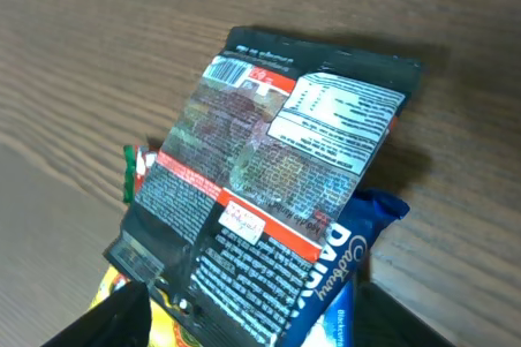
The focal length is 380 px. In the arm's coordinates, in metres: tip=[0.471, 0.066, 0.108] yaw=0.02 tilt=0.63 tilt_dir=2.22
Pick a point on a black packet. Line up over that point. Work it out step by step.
Black packet: pixel (269, 180)
Going straight down, the gripper lands at: (308, 255)
Gap right in the image ≈ -0.021 m
Gap up in the image ≈ 0.031 m
Image right, in the arm's axes = (cos(yaw), sin(yaw)) = (cos(0.02), sin(0.02)) = (1.000, 0.020)
Image up, in the arm's axes = (-sin(yaw), cos(yaw)) = (-0.020, 1.000)
Move = gap right × image right + gap up × image up = -0.021 × (1.000, 0.020) + 0.031 × (-0.020, 1.000) = (-0.022, 0.031) m
Target = tip + move = (0.471, 0.066) + (-0.022, 0.031) = (0.449, 0.097) m
Length of the move = √((-0.022)² + 0.031²) = 0.038 m
Lined up to begin with (within 0.02 m)? 0.038 ≥ 0.02, so no
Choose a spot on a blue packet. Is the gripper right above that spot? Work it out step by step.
Blue packet: pixel (345, 289)
Going straight down, the gripper lands at: (308, 255)
Gap right in the image ≈ 0.012 m
Gap up in the image ≈ -0.019 m
Image right, in the arm's axes = (cos(yaw), sin(yaw)) = (cos(0.02), sin(0.02)) = (1.000, 0.020)
Image up, in the arm's axes = (-sin(yaw), cos(yaw)) = (-0.020, 1.000)
Move = gap right × image right + gap up × image up = 0.012 × (1.000, 0.020) + (-0.019) × (-0.020, 1.000) = (0.012, -0.019) m
Target = tip + move = (0.471, 0.066) + (0.012, -0.019) = (0.483, 0.047) m
Length of the move = √(0.012² + (-0.019)²) = 0.022 m
Lined up (within 0.02 m)? 0.022 ≥ 0.02, so no
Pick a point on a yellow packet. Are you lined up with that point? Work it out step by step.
Yellow packet: pixel (159, 341)
Going straight down, the gripper lands at: (308, 255)
Gap right in the image ≈ -0.083 m
Gap up in the image ≈ -0.055 m
Image right, in the arm's axes = (cos(yaw), sin(yaw)) = (cos(0.02), sin(0.02)) = (1.000, 0.020)
Image up, in the arm's axes = (-sin(yaw), cos(yaw)) = (-0.020, 1.000)
Move = gap right × image right + gap up × image up = -0.083 × (1.000, 0.020) + (-0.055) × (-0.020, 1.000) = (-0.082, -0.057) m
Target = tip + move = (0.471, 0.066) + (-0.082, -0.057) = (0.389, 0.009) m
Length of the move = √((-0.082)² + (-0.057)²) = 0.100 m
Lined up (within 0.02 m)? 0.100 ≥ 0.02, so no
